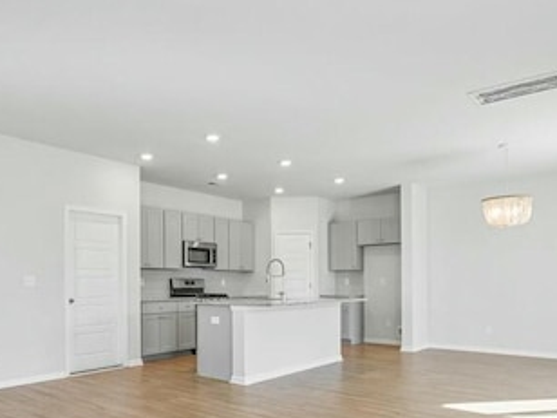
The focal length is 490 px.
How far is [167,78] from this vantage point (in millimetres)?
3809

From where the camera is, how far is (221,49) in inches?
134

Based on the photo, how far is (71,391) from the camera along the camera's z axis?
4.59m

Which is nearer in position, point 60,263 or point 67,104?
point 67,104

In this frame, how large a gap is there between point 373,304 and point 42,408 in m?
6.42

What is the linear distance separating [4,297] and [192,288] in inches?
141

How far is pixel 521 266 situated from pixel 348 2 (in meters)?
6.18

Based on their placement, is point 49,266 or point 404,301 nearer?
point 49,266

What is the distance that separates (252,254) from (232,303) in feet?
11.8

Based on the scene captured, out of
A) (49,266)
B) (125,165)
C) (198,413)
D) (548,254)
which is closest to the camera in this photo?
(198,413)

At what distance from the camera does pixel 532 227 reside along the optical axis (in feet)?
25.6

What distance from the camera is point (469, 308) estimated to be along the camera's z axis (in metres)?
8.16

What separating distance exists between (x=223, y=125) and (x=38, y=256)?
8.23ft

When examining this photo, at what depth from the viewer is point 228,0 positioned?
2.85m

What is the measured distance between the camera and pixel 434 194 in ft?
28.5

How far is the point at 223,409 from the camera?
13.5ft

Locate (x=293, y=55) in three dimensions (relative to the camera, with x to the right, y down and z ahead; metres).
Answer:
(0.07, -1.01, 3.54)

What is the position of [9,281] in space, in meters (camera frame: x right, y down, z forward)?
(-2.89, 0.77, 4.90)

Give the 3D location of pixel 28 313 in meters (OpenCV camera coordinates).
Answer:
(-2.77, 1.15, 5.01)

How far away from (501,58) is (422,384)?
3.33m

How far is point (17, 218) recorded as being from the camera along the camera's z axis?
5068 millimetres

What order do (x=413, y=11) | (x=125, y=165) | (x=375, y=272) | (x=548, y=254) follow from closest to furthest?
(x=413, y=11) < (x=125, y=165) < (x=548, y=254) < (x=375, y=272)

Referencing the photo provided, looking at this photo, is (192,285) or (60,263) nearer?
(60,263)
